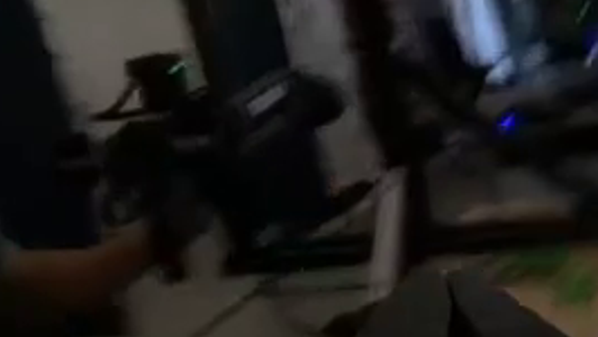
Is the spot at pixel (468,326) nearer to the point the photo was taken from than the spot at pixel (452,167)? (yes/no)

yes

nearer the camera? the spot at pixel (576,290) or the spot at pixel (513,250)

spot at pixel (576,290)

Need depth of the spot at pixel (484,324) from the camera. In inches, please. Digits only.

3.3

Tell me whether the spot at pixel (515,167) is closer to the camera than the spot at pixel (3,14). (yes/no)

yes

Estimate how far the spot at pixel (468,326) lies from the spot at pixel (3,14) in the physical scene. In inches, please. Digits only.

100.6

